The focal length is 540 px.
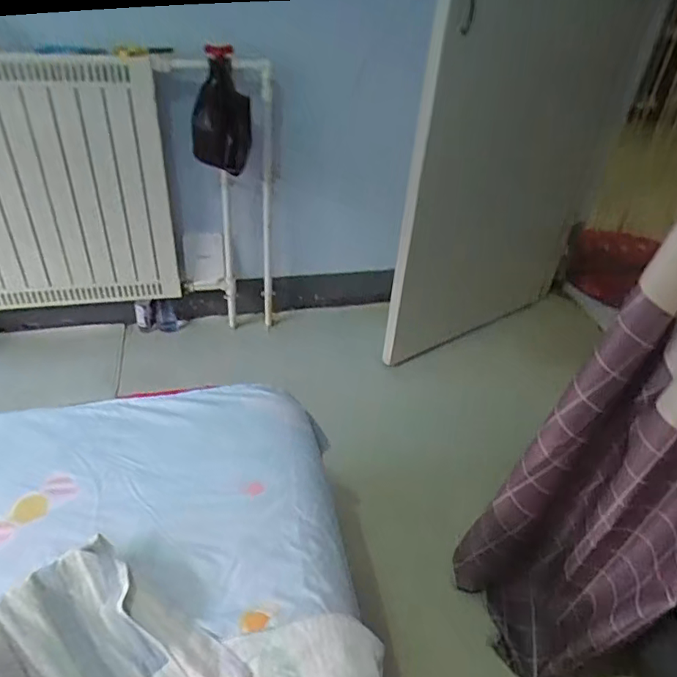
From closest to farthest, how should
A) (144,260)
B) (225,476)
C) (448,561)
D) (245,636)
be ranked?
(245,636) → (225,476) → (448,561) → (144,260)

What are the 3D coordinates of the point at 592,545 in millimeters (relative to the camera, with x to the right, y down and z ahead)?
(468, 381, 1003)

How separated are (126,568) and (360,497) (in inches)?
27.76

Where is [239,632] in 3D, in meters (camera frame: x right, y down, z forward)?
(-0.124, 0.372, 0.688)

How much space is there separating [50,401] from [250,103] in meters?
1.284

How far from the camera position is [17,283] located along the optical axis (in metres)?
1.717

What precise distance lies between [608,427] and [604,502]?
13.3 centimetres

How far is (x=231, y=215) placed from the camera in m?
1.707

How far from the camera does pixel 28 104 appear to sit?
4.621ft

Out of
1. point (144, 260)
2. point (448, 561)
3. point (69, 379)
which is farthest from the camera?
point (69, 379)

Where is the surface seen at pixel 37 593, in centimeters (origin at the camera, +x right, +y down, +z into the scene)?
(-37.9, 32.1, 68.5)

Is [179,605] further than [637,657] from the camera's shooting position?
No

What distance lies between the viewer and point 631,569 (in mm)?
968

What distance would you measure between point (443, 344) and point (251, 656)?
1.689 m

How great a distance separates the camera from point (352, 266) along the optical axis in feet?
6.440

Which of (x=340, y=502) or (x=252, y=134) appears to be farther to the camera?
(x=252, y=134)

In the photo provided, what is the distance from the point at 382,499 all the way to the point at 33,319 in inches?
51.64

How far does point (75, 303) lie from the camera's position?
181.4cm

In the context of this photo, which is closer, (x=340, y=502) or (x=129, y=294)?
(x=340, y=502)

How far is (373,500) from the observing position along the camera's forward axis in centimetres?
132.4

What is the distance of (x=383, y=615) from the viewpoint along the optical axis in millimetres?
1192

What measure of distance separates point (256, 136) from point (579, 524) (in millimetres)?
1309

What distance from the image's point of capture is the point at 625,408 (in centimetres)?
96.3
